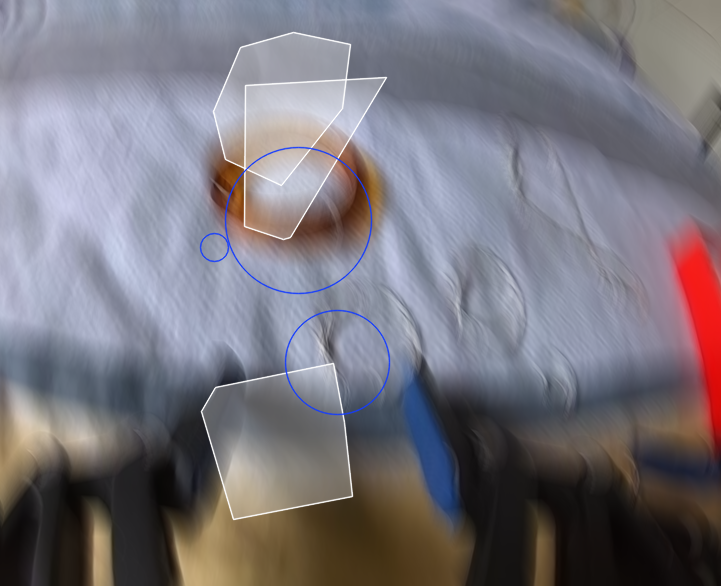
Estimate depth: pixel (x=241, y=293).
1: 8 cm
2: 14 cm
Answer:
2
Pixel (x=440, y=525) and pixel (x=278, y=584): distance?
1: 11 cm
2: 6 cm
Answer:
2
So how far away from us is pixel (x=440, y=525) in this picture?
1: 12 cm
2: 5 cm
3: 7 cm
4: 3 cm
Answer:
1
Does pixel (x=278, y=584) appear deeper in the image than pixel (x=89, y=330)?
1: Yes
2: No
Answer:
2
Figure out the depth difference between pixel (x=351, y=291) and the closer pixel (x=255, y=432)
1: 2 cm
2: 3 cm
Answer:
2
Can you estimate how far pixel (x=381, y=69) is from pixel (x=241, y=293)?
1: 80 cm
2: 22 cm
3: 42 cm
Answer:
2
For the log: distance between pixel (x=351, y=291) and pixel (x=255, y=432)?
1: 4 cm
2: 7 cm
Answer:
2
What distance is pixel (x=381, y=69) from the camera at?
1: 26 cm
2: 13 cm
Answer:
1
